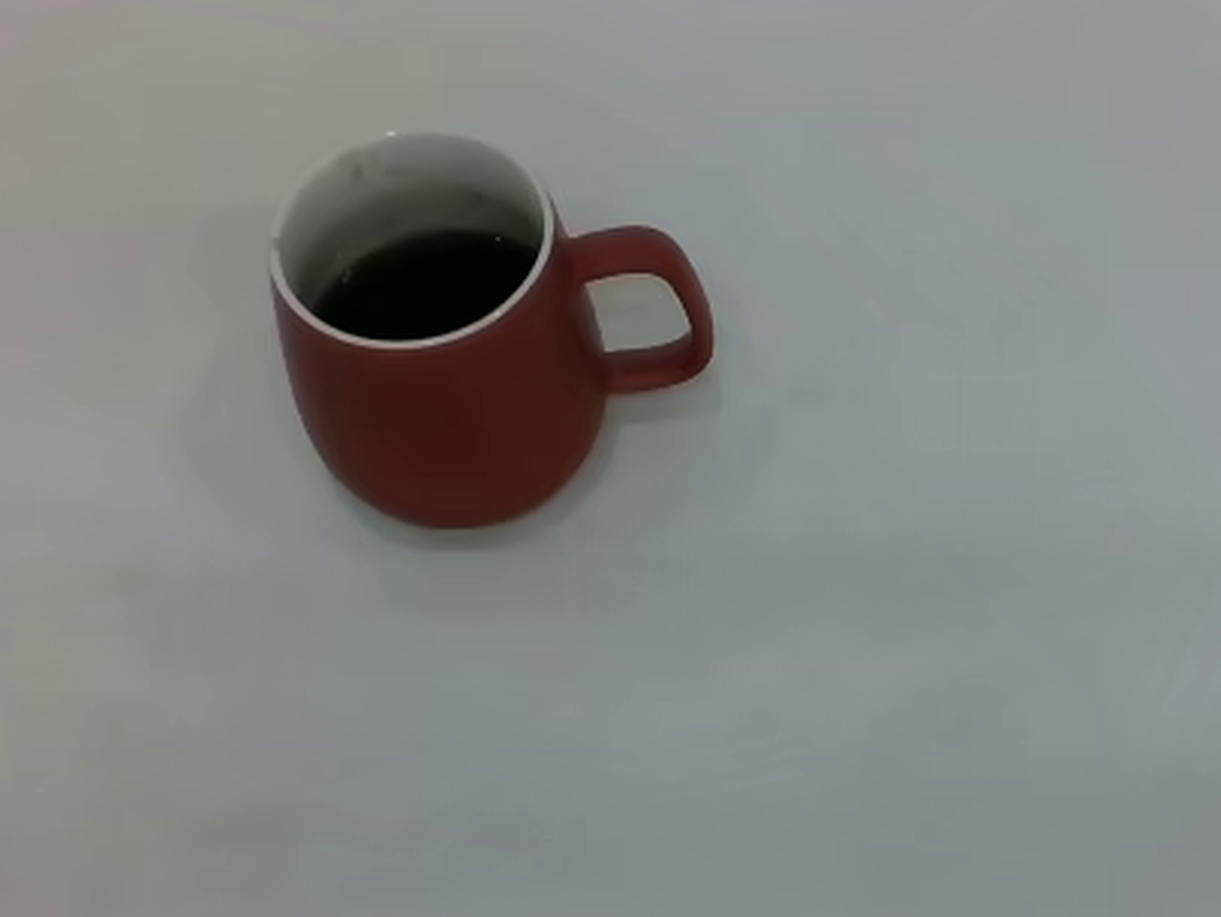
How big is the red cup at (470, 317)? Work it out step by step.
True size: about 11.1 cm
Opposite edges: (336, 157), (585, 455)
Size in the image = sqrt((585 - 336)^2 + (455 - 157)^2) = 388 px
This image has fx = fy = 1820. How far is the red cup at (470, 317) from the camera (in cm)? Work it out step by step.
Depth = focal length * true size / size in the image = 1820 * 11.1 / 388 = 52.1 cm
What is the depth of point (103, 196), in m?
0.64
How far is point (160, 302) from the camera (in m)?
0.62
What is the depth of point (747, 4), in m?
0.68
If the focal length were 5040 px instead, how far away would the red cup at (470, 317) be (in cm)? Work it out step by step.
Depth = focal length * true size / size in the image = 5040 * 11.1 / 388 = 144.2 cm
